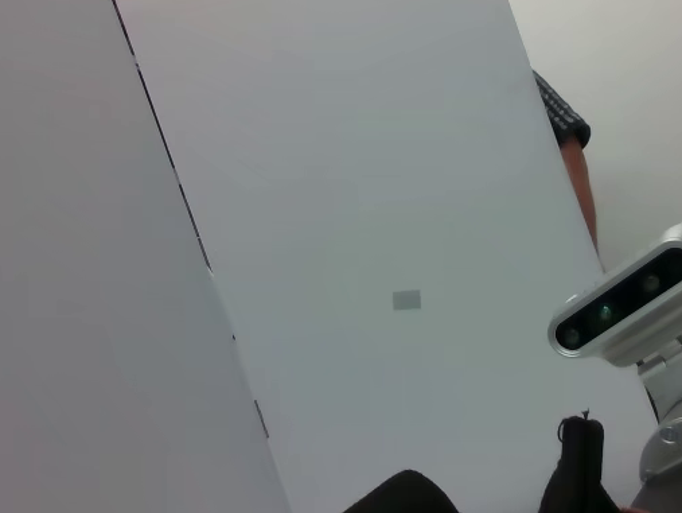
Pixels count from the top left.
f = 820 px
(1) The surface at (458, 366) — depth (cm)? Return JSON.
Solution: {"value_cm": 87.9}
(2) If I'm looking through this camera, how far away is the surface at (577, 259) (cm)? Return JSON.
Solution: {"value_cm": 85.2}
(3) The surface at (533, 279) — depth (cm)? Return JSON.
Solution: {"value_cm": 86.1}
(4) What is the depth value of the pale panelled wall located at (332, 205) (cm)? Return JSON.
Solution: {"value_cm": 89.7}
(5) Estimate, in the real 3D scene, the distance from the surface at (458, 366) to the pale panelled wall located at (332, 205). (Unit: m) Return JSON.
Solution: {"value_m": 0.222}
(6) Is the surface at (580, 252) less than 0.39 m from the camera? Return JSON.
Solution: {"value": false}
